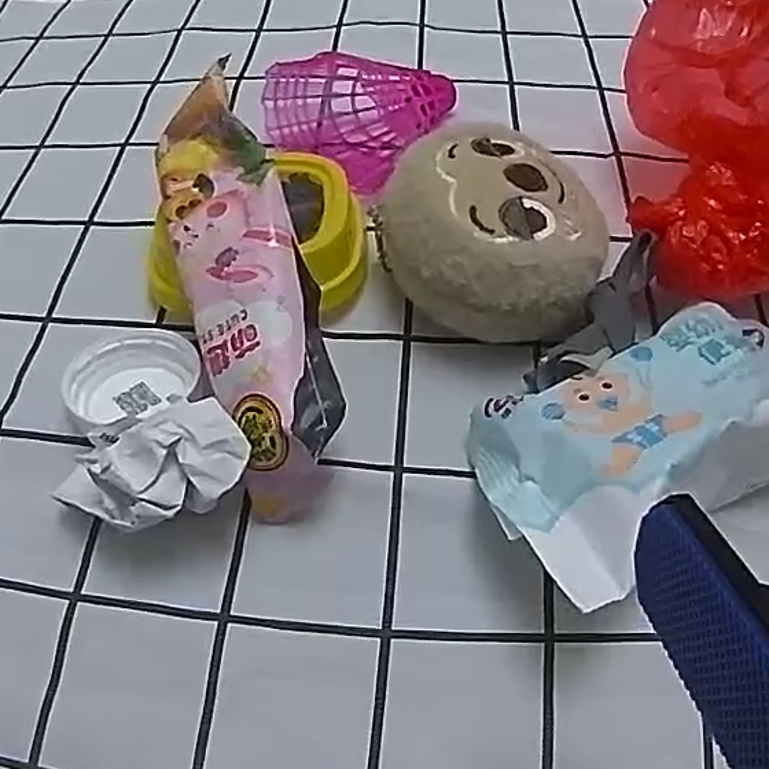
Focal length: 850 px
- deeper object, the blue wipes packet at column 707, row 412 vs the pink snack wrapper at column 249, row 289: the pink snack wrapper
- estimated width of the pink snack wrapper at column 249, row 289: 3.1 centimeters
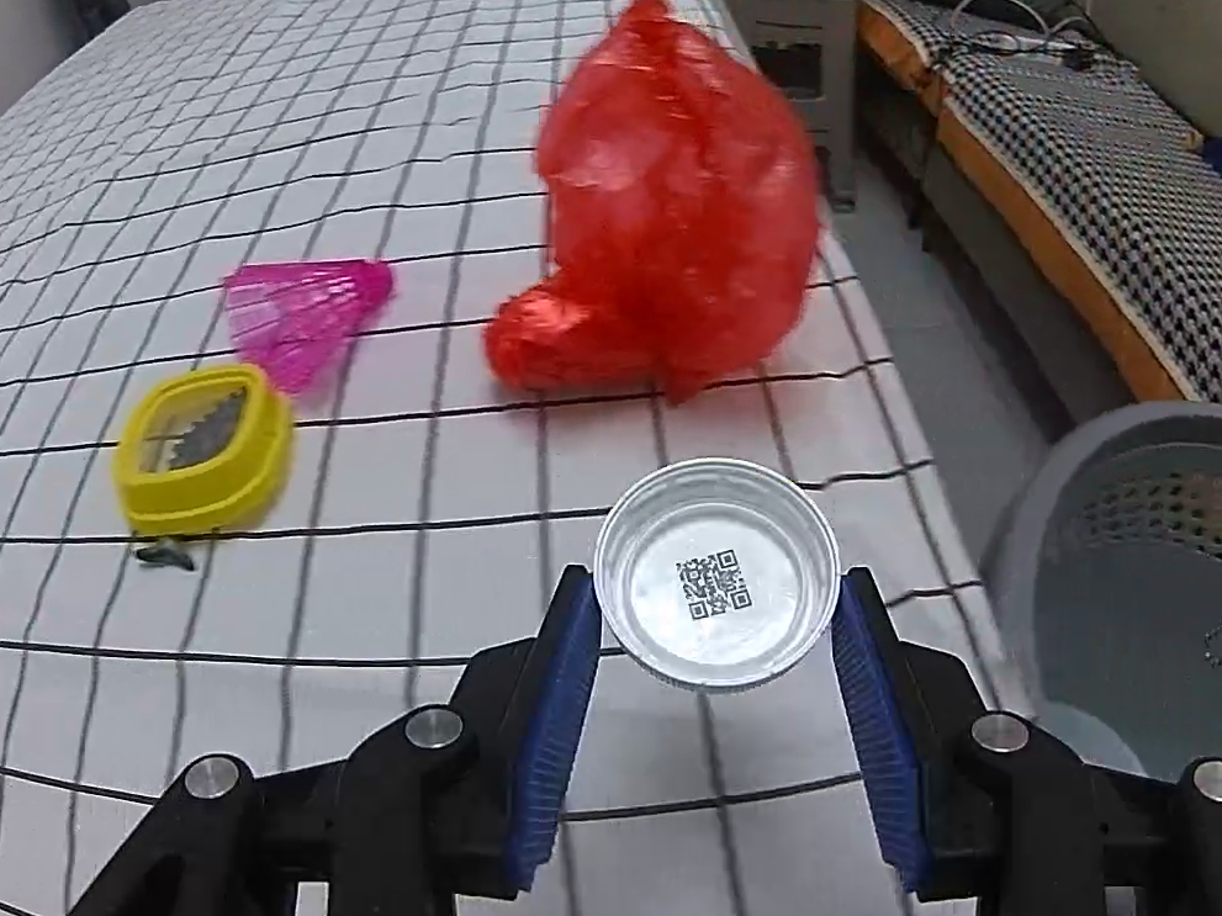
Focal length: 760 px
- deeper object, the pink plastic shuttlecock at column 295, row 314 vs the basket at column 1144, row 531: the basket
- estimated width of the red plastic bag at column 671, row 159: 8.3 centimeters
